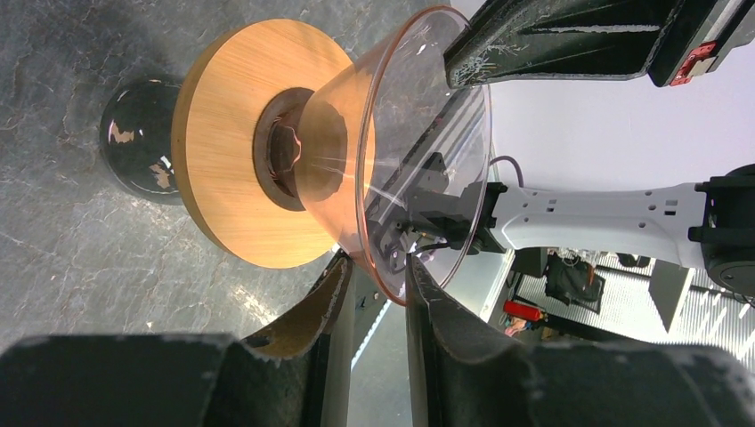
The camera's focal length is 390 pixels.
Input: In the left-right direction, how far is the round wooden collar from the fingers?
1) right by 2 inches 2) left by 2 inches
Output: 2) left by 2 inches
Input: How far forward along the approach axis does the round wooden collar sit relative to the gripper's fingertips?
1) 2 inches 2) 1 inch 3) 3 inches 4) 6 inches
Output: 3) 3 inches
